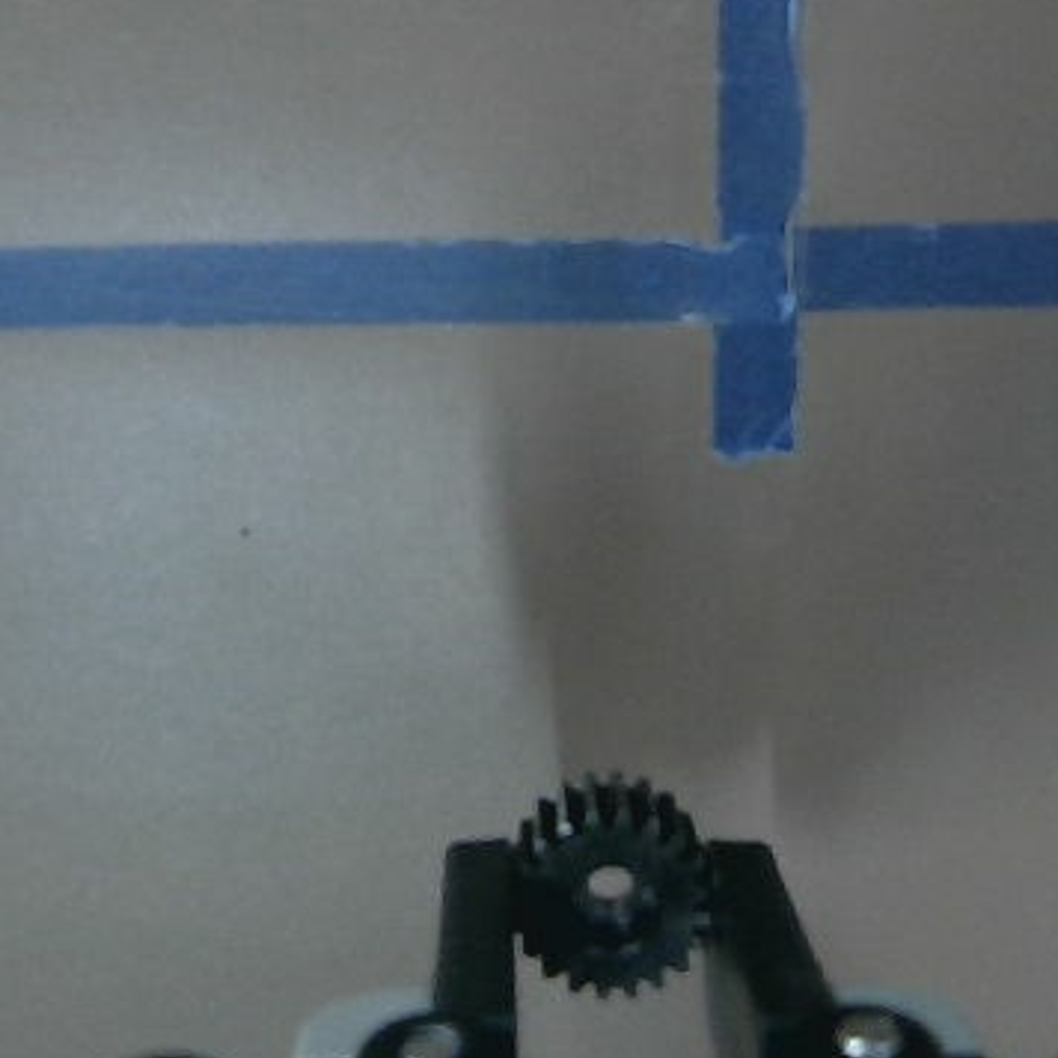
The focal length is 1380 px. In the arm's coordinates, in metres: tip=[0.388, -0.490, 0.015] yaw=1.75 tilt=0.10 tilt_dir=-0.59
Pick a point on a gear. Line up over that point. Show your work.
Gear: at (613, 869)
Spot straight below the gripper: (606, 928)
Error right in the image ≈ 0.001 m
Error up in the image ≈ 0.013 m
Image right, in the arm's axes = (cos(yaw), sin(yaw)) = (cos(1.75), sin(1.75)) = (-0.178, 0.984)
Image up, in the arm's axes = (-sin(yaw), cos(yaw)) = (-0.984, -0.178)
Move = error right × image right + error up × image up = 0.001 × (-0.178, 0.984) + 0.013 × (-0.984, -0.178) = (-0.013, -0.001) m
Target = tip + move = (0.388, -0.490) + (-0.013, -0.001) = (0.375, -0.491) m
Distance to move = √((-0.013)² + (-0.001)²) = 0.013 m
Lined up before the move (within 0.02 m)? 0.013 < 0.02, so yes
